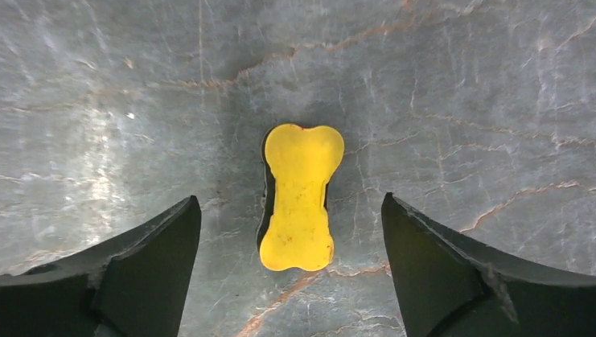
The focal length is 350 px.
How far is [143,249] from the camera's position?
0.092 m

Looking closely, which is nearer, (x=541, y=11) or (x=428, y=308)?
(x=428, y=308)

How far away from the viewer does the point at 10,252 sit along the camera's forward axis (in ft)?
0.542

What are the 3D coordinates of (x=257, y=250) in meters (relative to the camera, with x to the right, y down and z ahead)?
(-0.021, 0.044, 0.185)

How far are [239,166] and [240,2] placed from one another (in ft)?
0.257

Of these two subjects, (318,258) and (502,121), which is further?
(502,121)

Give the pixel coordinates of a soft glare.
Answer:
(108, 133)

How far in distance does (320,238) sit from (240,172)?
2.04 inches

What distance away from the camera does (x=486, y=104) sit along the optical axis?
0.628 feet

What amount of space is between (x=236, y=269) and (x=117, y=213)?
6.7 cm

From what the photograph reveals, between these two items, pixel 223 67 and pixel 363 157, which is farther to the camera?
pixel 363 157

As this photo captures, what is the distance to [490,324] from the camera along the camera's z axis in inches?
2.69

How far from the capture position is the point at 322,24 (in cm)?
16.9

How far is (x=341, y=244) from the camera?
19.3cm

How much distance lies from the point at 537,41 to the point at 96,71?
8.96 inches

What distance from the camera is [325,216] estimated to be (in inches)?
6.60

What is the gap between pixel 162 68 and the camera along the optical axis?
16.1cm

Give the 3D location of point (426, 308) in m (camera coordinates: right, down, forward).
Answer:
(0.037, 0.040, 0.100)
